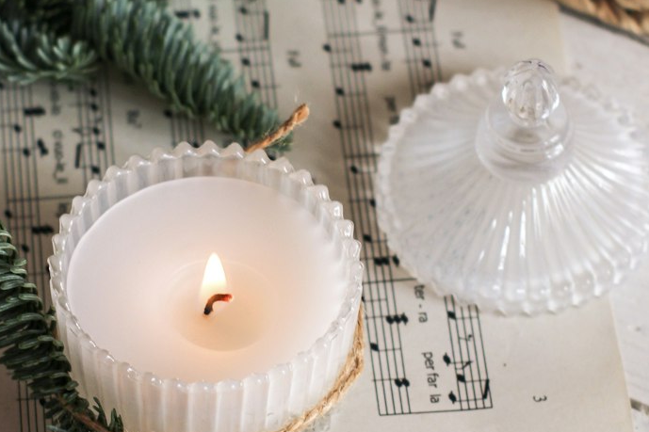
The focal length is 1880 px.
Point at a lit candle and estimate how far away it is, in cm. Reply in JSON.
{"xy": [205, 294], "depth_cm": 52.1}
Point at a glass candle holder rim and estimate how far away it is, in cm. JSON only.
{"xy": [207, 152], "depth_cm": 53.5}
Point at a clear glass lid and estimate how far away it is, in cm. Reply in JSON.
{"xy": [516, 190], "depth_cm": 56.5}
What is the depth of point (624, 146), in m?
0.584
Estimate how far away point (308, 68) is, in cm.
60.8
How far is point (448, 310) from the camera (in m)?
0.567
